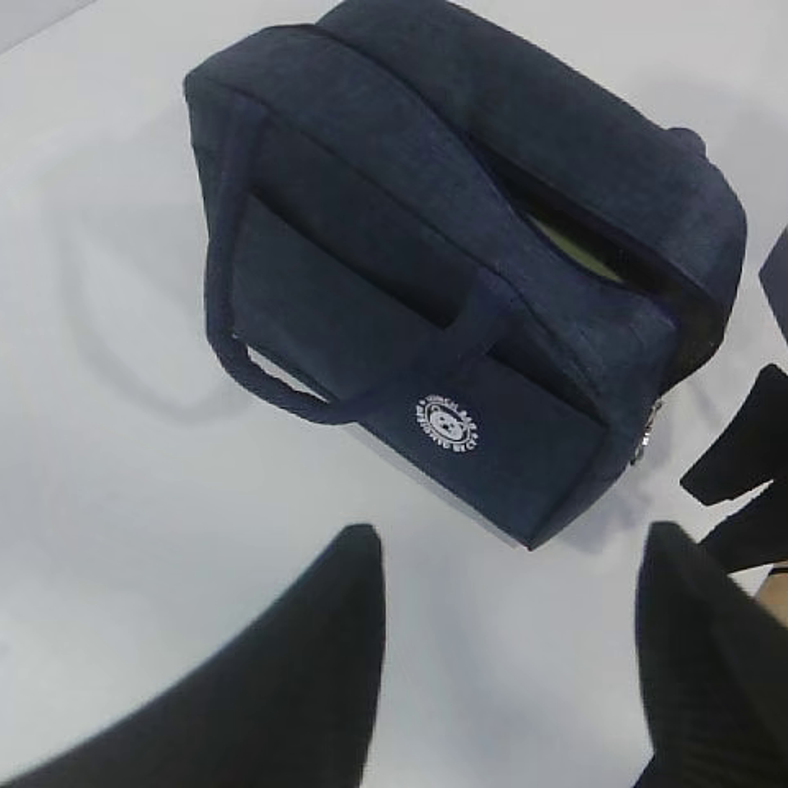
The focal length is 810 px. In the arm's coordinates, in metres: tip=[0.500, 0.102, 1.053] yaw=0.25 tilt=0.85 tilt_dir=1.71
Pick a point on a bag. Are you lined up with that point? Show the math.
Bag: at (485, 261)
Going straight down, the gripper lands at: (424, 726)
Error right in the picture ≈ 0.003 m
Error up in the picture ≈ 0.121 m
Picture right, in the arm's axes = (cos(yaw), sin(yaw)) = (cos(0.25), sin(0.25)) = (0.969, 0.247)
Picture up, in the arm's axes = (-sin(yaw), cos(yaw)) = (-0.247, 0.969)
Move = error right × picture right + error up × picture up = 0.003 × (0.969, 0.247) + 0.121 × (-0.247, 0.969) = (-0.027, 0.118) m
Target = tip + move = (0.500, 0.102) + (-0.027, 0.118) = (0.473, 0.220) m
Length of the move = √((-0.027)² + 0.118²) = 0.121 m
Lined up (within 0.02 m)? 0.121 ≥ 0.02, so no
